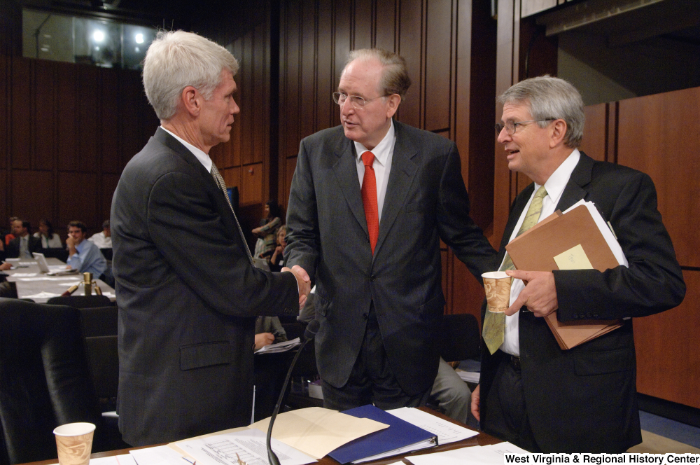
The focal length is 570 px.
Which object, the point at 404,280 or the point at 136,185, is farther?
the point at 404,280

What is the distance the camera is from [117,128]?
46.6ft

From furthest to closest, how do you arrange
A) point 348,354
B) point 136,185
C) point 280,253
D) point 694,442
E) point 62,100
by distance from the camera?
1. point 62,100
2. point 280,253
3. point 694,442
4. point 348,354
5. point 136,185

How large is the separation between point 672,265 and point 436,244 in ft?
2.59

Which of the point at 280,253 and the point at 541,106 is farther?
the point at 280,253

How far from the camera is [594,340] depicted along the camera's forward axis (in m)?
1.60

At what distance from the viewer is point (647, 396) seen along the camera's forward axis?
14.5 feet

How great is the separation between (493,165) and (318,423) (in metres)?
4.98

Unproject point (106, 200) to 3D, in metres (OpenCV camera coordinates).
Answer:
(-6.03, -0.79, 14.16)

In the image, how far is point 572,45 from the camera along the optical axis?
17.5 feet

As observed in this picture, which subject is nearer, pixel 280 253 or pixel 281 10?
pixel 280 253

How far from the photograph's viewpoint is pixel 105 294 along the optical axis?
506cm

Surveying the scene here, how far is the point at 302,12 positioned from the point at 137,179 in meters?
8.52

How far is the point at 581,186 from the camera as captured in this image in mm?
1681

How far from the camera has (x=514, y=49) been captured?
513 centimetres

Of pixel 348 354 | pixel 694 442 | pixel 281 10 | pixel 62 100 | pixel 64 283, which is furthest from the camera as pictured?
pixel 62 100

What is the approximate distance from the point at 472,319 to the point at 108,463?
8.62 feet

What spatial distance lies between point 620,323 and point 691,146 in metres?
3.25

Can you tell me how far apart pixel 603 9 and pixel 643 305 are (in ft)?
12.9

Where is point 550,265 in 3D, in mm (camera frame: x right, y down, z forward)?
(555, 92, 1587)

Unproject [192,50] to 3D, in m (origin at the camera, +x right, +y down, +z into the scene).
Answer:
(-0.45, -0.52, 1.64)

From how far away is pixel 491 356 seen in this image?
184cm

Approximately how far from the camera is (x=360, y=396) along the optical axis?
6.56ft
